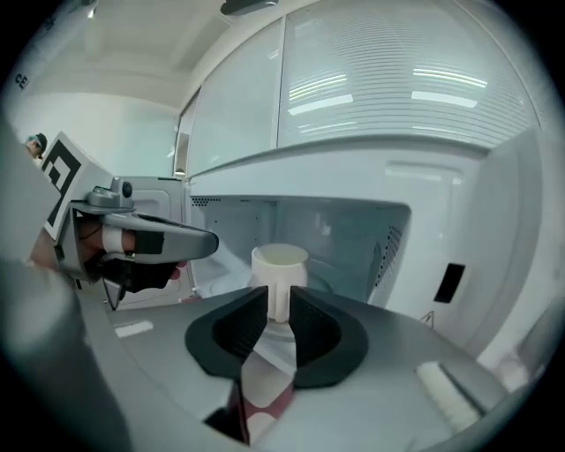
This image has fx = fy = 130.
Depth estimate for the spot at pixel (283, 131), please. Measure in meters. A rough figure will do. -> ~0.42 m
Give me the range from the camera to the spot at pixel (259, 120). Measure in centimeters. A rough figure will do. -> ~48 cm
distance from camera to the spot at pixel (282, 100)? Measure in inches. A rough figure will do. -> ~16 in
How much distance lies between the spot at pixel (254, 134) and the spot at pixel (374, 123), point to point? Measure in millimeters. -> ~455 mm
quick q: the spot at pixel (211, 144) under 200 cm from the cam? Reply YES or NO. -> YES
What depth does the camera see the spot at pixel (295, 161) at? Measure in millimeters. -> ~102 mm
